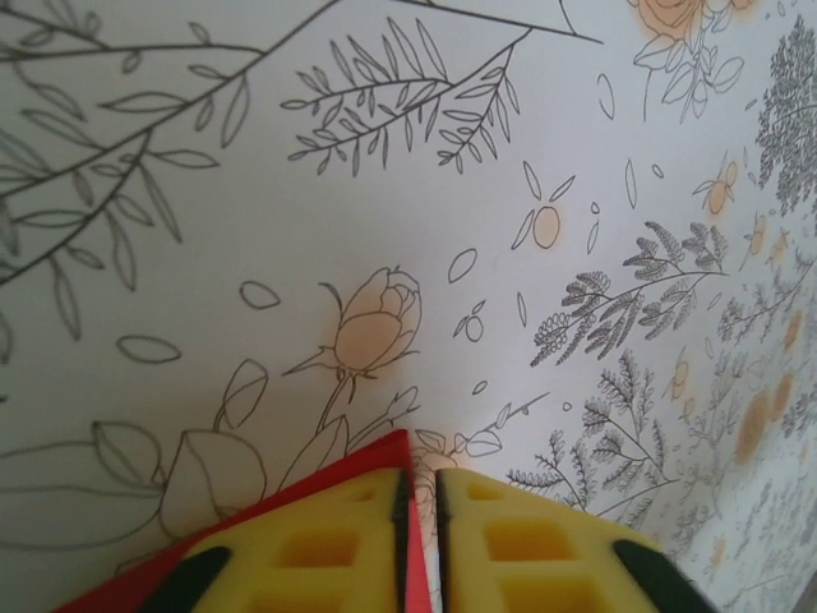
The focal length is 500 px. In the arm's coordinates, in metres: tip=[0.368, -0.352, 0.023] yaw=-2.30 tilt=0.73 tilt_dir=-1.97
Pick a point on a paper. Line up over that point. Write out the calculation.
Paper: pixel (508, 233)
Going straight down, the gripper lands at: (407, 479)
Gap right in the picture ≈ 0.026 m
Gap up in the picture ≈ 0.046 m
Picture right, in the arm's axes = (cos(yaw), sin(yaw)) = (cos(-2.30), sin(-2.30)) = (-0.666, -0.746)
Picture up, in the arm's axes = (-sin(yaw), cos(yaw)) = (0.746, -0.666)
Move = gap right × picture right + gap up × picture up = 0.026 × (-0.666, -0.746) + 0.046 × (0.746, -0.666) = (0.017, -0.050) m
New position = tip + move = (0.368, -0.352) + (0.017, -0.050) = (0.385, -0.402) m
Distance to move = √(0.017² + (-0.050)²) = 0.053 m
Lined up to begin with (within 0.02 m)? 0.053 ≥ 0.02, so no
